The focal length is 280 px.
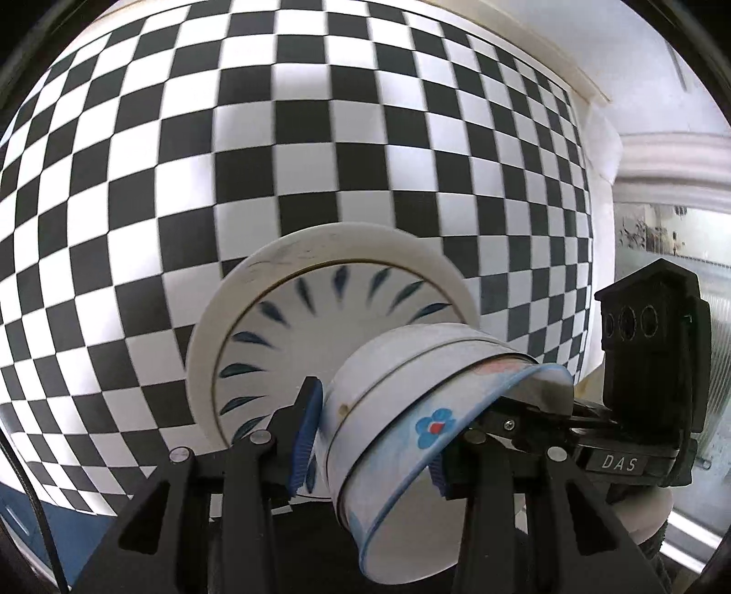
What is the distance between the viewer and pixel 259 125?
14.6cm

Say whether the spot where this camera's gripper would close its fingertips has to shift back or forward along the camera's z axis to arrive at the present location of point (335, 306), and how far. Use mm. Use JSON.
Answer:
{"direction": "forward", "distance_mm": 30}

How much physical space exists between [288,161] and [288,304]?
9.6 centimetres

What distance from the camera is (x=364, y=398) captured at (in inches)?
3.85

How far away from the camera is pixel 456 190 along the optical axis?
0.691 ft

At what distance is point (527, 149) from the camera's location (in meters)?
0.238

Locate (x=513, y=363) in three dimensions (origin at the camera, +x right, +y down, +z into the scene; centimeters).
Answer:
(4.9, 1.8, 8.5)

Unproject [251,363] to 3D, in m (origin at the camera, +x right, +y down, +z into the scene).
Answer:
(-0.067, 0.031, 0.147)

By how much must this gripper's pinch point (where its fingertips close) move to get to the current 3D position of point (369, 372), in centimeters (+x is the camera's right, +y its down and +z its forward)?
(0.0, -1.0, -2.4)

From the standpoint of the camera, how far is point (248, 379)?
0.149m

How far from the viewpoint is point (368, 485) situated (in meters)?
0.074

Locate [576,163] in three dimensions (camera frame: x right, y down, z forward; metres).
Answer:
(0.304, -0.214, 0.284)

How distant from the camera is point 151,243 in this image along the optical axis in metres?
0.135

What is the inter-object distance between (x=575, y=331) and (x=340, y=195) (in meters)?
0.382

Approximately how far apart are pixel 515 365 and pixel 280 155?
0.176 meters

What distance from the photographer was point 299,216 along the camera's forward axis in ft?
0.557

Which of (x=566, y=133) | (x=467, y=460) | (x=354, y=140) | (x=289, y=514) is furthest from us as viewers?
(x=566, y=133)

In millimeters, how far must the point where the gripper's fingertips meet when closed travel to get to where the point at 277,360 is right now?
60

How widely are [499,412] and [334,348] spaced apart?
4.14 inches

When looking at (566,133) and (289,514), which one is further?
(566,133)

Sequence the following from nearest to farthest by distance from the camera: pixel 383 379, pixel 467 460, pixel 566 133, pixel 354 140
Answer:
pixel 467 460 < pixel 383 379 < pixel 354 140 < pixel 566 133

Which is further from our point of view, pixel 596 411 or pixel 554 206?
pixel 554 206

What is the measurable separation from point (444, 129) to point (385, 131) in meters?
0.059

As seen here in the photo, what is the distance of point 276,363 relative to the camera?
0.517 ft

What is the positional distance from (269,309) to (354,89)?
0.564 feet

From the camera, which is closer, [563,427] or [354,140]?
[563,427]

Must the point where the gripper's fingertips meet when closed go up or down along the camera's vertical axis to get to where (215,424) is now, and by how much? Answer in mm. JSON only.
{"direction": "down", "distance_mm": 32}
